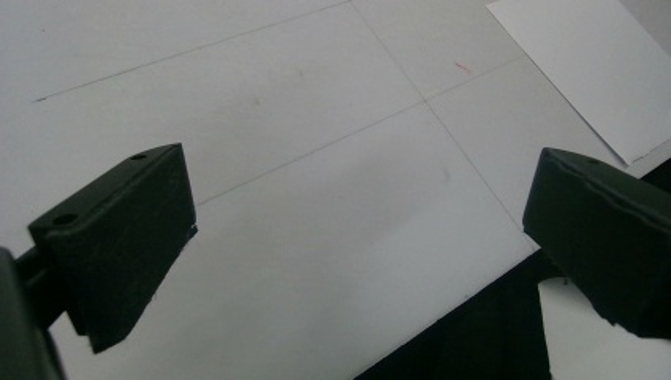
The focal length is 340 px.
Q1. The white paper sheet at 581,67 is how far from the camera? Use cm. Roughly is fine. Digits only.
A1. 24

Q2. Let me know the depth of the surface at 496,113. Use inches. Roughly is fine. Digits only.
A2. 9

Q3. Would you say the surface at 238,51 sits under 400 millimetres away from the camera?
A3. yep

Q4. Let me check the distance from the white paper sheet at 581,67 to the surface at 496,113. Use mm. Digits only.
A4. 86

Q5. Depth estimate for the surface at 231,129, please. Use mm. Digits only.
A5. 191

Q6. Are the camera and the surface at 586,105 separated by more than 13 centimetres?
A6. yep

